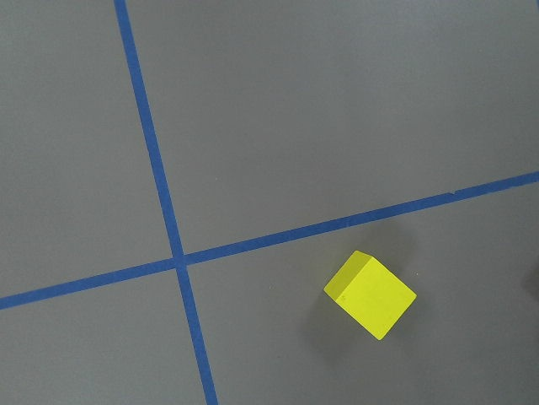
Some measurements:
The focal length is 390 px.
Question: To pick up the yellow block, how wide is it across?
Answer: around 6.4 cm

